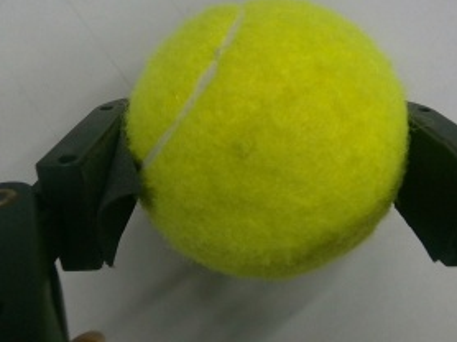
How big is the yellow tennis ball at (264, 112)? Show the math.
Physical size ≈ 5.1 cm
Endpoints: (241, 6), (300, 272)
Size in pixels = √((300 - 241)² + (272 - 6)²) = 272 px
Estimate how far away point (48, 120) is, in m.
0.123
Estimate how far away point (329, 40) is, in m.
0.063
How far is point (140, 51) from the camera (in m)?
0.129
